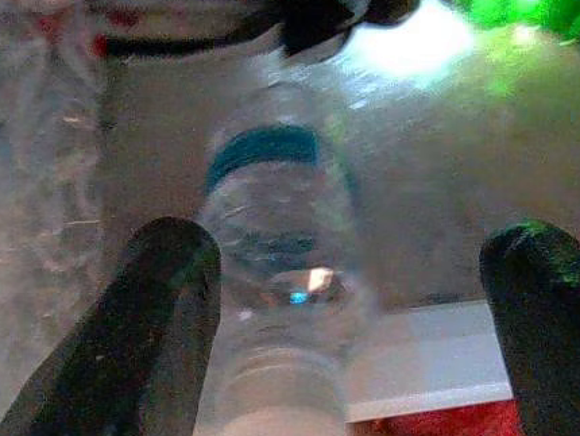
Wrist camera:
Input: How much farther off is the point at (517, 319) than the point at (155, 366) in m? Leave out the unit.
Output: 0.024
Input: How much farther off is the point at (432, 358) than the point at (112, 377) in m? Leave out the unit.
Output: 0.146
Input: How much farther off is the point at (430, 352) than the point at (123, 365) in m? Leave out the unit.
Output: 0.148
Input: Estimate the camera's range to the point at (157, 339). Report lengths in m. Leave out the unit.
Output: 0.066
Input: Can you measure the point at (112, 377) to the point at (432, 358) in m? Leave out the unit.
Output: 0.168
